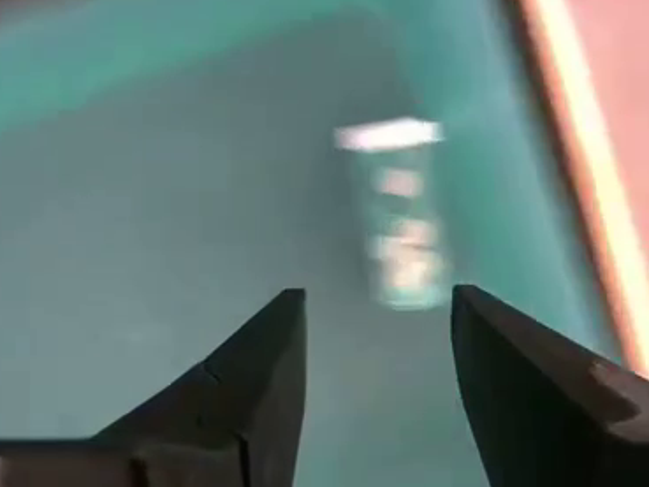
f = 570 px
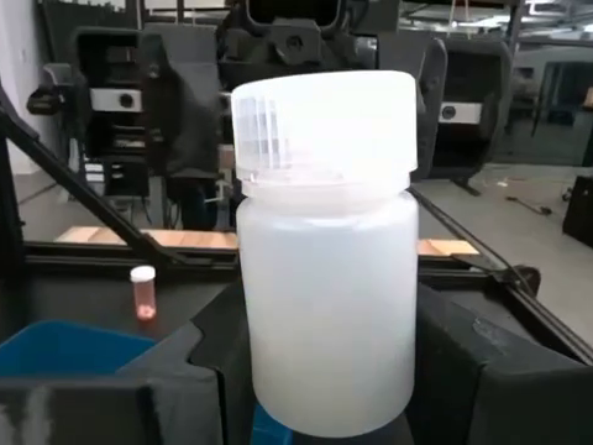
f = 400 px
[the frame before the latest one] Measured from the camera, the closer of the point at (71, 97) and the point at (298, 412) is the point at (298, 412).
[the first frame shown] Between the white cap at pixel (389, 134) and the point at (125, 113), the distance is 0.091 m.
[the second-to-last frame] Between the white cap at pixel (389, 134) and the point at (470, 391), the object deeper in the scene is the white cap at pixel (389, 134).
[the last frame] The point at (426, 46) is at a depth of 0.153 m.
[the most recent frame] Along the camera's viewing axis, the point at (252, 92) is 0.069 m out.
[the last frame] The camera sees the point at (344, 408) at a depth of 0.078 m.
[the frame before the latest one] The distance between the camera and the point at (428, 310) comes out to 0.212 m.
